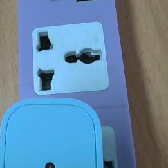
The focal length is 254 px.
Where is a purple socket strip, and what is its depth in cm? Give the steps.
Location: (70, 30)
Opposite edges: (19, 74), (122, 61)
Apparent size = √((122 − 19)² + (74 − 61)²) = 104 px
Real size ≈ 4.7 cm
Depth = focal length × real size / apparent size = 254 × 4.7 / 104 = 11.5 cm
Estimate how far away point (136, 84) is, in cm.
14.1
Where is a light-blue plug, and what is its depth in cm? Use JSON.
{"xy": [49, 152], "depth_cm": 6.6}
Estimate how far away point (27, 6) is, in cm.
12.9
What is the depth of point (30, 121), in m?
0.069
